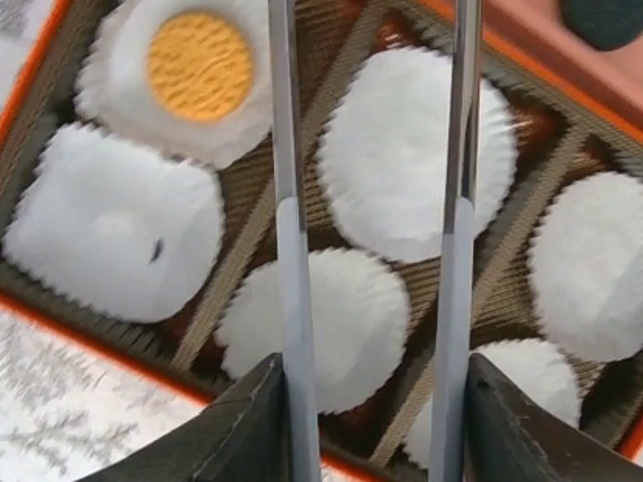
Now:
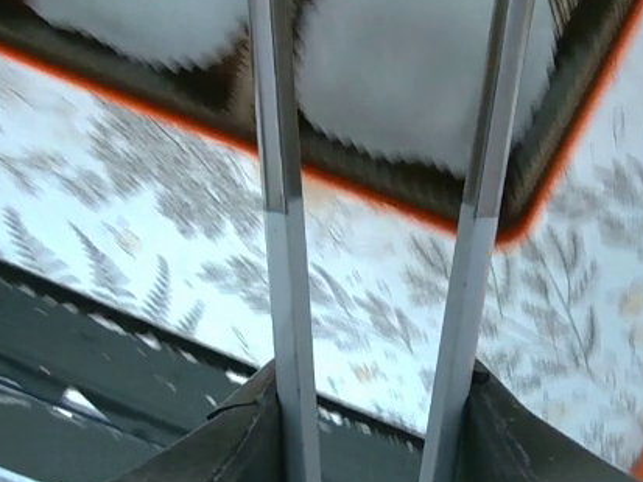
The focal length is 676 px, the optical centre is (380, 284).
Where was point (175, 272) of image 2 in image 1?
out of view
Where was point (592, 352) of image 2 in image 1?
out of view
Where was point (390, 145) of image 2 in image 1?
hidden
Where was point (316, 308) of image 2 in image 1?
out of view
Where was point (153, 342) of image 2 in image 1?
out of view
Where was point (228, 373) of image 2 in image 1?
out of view
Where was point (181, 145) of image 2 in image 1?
hidden
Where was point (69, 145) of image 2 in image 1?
hidden
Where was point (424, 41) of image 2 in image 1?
hidden
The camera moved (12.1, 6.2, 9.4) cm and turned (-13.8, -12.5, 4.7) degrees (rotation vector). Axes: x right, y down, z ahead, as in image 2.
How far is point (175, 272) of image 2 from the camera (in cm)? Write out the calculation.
In image 1: out of view, so can't triangulate
Depth ≈ 31.7 cm
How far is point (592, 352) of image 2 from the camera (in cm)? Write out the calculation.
In image 1: out of view, so can't triangulate
Depth ≈ 31.9 cm
